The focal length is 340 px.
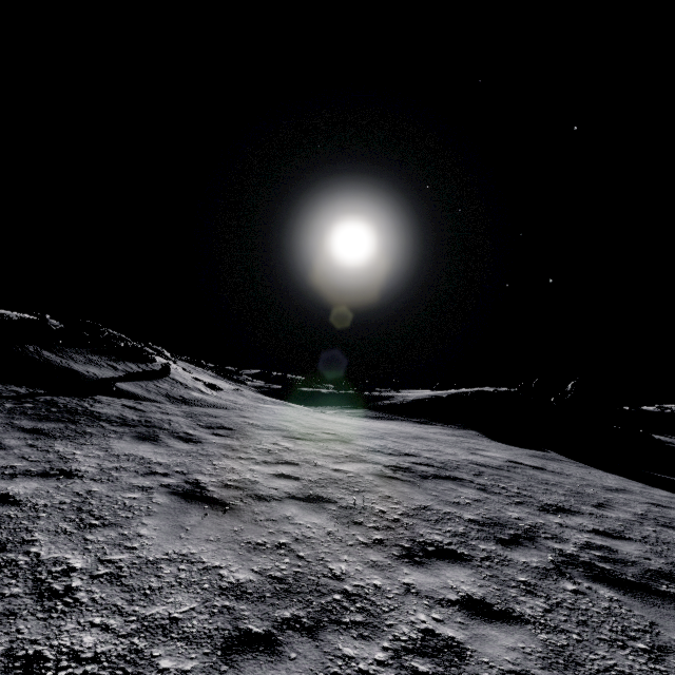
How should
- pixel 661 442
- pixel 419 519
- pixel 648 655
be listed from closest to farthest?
pixel 648 655, pixel 419 519, pixel 661 442

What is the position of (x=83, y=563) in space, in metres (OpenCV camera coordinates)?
(-2.44, 2.18, 3.25)

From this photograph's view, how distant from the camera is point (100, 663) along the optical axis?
226 cm

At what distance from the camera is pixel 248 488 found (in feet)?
18.9

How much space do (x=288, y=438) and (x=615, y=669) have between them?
8786 mm

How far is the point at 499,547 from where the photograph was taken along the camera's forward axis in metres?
4.82

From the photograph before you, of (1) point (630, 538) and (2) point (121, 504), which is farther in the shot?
(1) point (630, 538)

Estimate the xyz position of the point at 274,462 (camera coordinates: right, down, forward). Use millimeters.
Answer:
(-1426, 2840, 7668)

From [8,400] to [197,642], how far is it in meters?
10.6

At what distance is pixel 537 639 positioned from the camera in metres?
3.08

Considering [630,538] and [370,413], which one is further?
[370,413]

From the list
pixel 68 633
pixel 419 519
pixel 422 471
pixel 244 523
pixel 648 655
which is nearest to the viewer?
pixel 68 633

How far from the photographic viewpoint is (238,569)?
3504 mm

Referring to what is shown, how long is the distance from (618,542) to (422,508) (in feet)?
10.5

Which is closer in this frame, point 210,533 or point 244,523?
point 210,533

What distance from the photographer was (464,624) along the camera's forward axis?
314cm

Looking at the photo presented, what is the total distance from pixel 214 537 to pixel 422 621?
2.46 meters

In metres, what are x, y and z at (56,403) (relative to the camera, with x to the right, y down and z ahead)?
(-8.28, 1.94, 9.94)

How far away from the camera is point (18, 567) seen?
3062mm

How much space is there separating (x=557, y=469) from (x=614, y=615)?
8.41 m

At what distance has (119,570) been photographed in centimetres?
323

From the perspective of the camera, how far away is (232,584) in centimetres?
324

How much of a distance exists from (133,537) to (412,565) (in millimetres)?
3251
